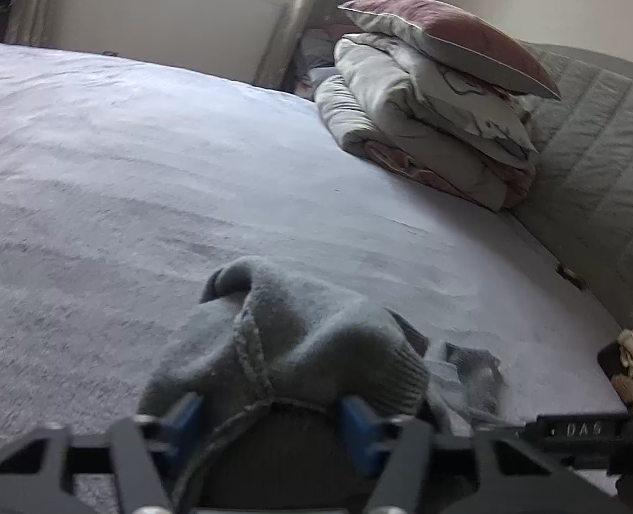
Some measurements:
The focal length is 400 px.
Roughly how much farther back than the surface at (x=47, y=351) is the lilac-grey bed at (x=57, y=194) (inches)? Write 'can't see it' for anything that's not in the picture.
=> About 5.4 in.
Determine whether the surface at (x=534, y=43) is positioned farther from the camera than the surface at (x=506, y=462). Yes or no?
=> Yes.
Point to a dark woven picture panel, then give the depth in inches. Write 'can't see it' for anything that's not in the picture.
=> can't see it
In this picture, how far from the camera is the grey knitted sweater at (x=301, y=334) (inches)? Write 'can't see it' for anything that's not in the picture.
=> About 6.5 in.
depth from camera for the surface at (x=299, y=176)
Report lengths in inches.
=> About 24.6 in.
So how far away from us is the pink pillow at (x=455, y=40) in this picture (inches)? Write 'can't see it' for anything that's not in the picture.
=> About 28.4 in.
